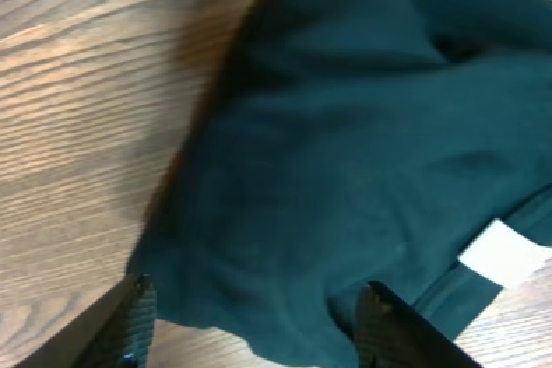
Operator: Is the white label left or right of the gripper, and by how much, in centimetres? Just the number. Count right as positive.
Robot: 12.2
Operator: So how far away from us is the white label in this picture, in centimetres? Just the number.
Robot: 22.7
